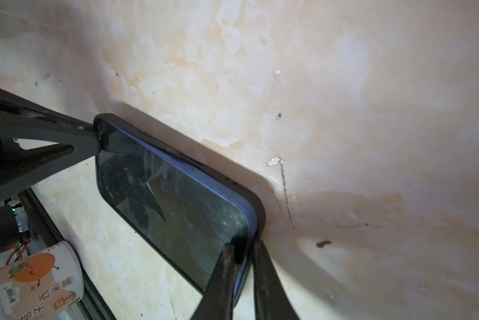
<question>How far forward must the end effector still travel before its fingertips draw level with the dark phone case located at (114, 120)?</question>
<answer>Roughly 7.2 centimeters.</answer>
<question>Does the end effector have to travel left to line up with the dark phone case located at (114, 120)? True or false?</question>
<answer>True.</answer>
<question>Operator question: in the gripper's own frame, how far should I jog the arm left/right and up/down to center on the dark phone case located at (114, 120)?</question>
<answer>9.4 centimeters to the left / 4.0 centimeters up.</answer>
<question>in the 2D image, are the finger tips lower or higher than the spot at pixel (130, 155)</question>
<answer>Lower.</answer>
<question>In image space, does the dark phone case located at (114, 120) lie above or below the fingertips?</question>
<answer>Above.</answer>
